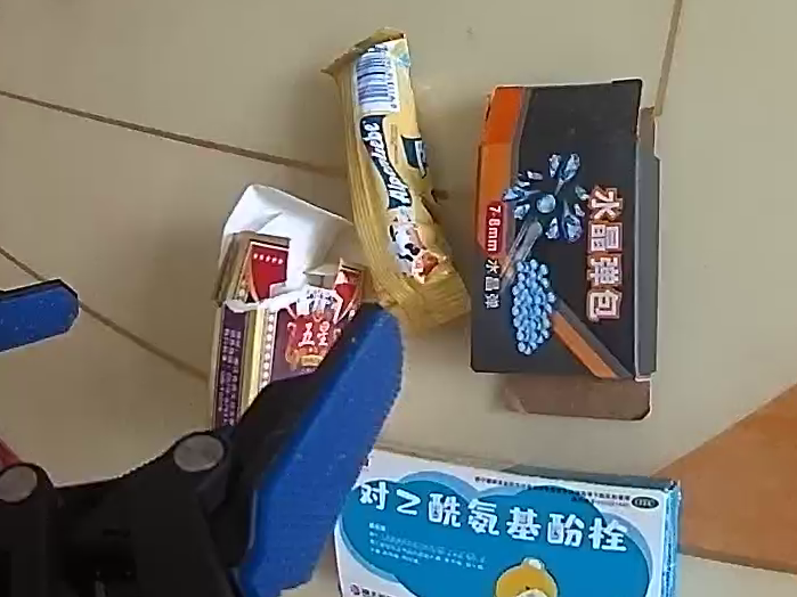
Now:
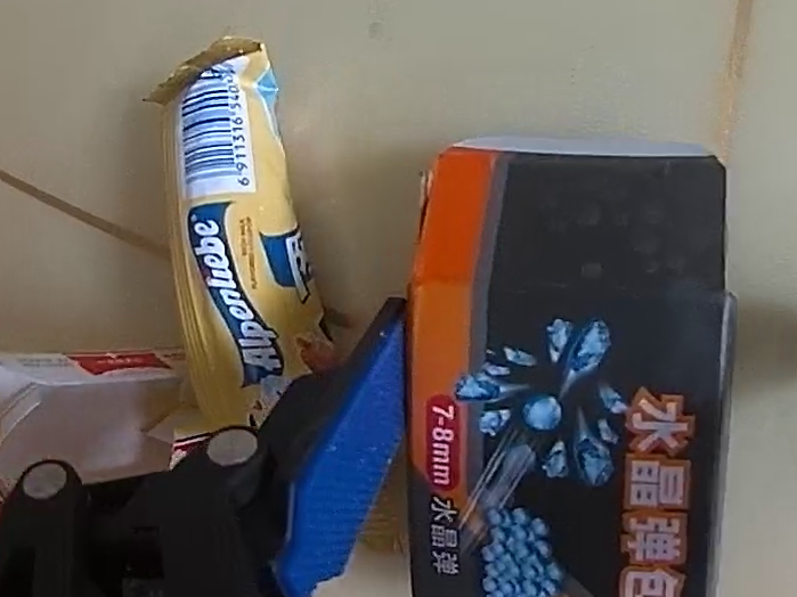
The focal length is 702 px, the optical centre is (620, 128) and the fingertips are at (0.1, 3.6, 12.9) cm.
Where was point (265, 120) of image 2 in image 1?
[404, 77]
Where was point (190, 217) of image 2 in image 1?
[362, 122]
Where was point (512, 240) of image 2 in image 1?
[531, 123]
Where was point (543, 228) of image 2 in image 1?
[546, 116]
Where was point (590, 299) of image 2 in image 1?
[570, 144]
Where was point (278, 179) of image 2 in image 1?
[411, 110]
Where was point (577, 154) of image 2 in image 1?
[565, 85]
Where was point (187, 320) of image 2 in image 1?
[356, 189]
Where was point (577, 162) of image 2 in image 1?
[565, 88]
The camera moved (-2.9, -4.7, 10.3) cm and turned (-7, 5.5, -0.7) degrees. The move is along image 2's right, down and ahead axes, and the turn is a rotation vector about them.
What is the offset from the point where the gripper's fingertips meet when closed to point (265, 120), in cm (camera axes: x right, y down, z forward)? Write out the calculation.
Same point in image 1: (404, 77)
Lens distortion: large, but it mostly cancels out here
Corrected for the turn = (404, 77) rotated by (7, -5.5, 0.7) degrees = (324, -17)
Parallax in y = -17 - 120 = -137 px
Pixels from centre = -17 - 128 = -145 px
Depth = (focal length * move down - pixels from centre * move ahead) / parallax = (702 * (-4.7) - (-145) * 10.3) / (-137) = (-3299.4 - (-1493.5)) / (-137) = -1805.9 / (-137) = 13.2 cm
Right of the camera ~ -7.4 cm
Down from the camera ~ -0.2 cm
From the fingertips = (right, down, depth) - fingertips = (-7.4, -0.2, 13.2) - (0.1, 3.6, 12.9) = (-7.5, -3.8, 0.3) cm
Would the fingertips close on that exact spot? no
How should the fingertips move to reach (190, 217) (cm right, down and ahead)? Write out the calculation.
Same point in image 1: (362, 122)
Lens distortion: large, but it mostly cancels out here
Corrected for the turn = (362, 122) rotated by (7, -5.5, 0.7) degrees = (280, 30)
Parallax in y = 30 - 217 = -187 px
Pixels from centre = 30 - 128 = -98 px
Depth = (focal length * move down - pixels from centre * move ahead) / parallax = (702 * (-4.7) - (-98) * 10.3) / (-187) = (-3299.4 - (-1009.4)) / (-187) = -2290 / (-187) = 12.2 cm
Right of the camera ~ -8.7 cm
Down from the camera ~ 1.8 cm
From the fingertips = (right, down, depth) - fingertips = (-8.7, 1.8, 12.2) - (0.1, 3.6, 12.9) = (-8.8, -1.8, -0.7) cm
Would the fingertips close on that exact spot? no
